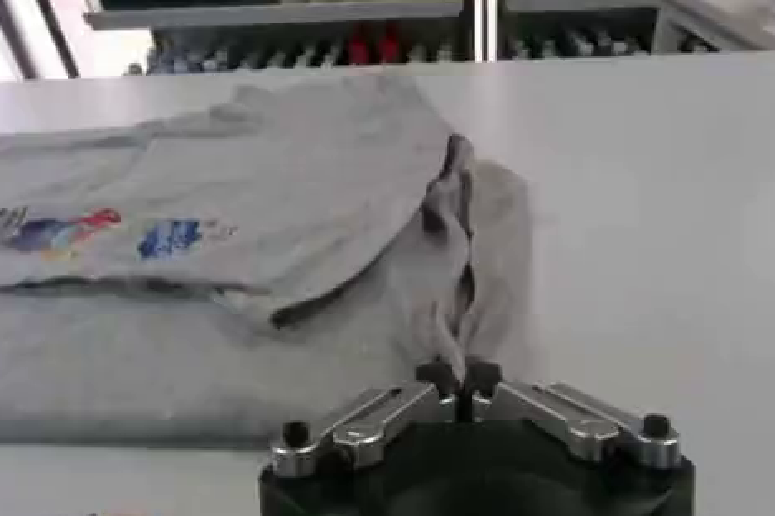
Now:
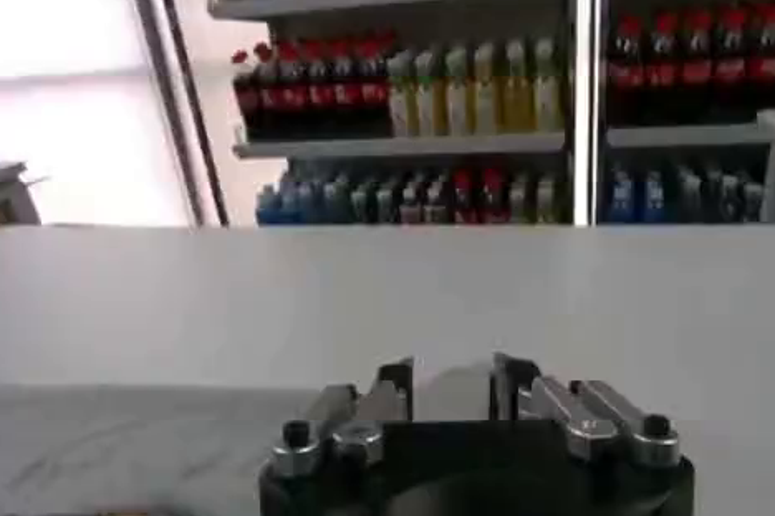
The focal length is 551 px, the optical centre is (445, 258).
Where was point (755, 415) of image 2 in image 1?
[690, 182]
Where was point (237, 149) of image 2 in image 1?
[90, 17]
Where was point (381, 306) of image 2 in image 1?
[317, 128]
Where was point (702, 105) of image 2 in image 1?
out of view
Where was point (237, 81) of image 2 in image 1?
out of view
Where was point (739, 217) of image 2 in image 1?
hidden
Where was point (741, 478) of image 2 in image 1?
[686, 223]
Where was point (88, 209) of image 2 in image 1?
out of view
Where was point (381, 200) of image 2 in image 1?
hidden
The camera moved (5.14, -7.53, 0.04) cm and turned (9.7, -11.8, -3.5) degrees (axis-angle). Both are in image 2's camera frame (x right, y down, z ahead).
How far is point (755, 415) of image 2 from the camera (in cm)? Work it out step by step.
Match in image 1: (690, 182)
Lens distortion: small
With the camera's turn undone = (690, 182) rotated by (-9.7, 11.8, 3.5) degrees = (841, 293)
Disparity in y = 293 - 415 = -122 px
Pixels from centre = 293 - 258 = 35 px
Depth = (focal length · move down - pixels from centre · move ahead) / disparity = (551 · (-7.53) - 35 · 0.04) / (-122) = (-4149.03 - 1.4) / (-122) = -4150.43 / (-122) = 34.0 cm
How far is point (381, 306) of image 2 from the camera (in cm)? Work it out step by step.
Match in image 1: (317, 128)
Lens distortion: small
With the camera's turn undone = (317, 128) rotated by (-9.7, 11.8, 3.5) degrees = (440, 222)
Disparity in y = 222 - 306 = -84 px
Pixels from centre = 222 - 258 = -36 px
Depth = (focal length · move down - pixels from centre · move ahead) / disparity = (551 · (-7.53) - (-36) · 0.04) / (-84) = (-4149.03 - (-1.44)) / (-84) = -4147.59 / (-84) = 49.4 cm
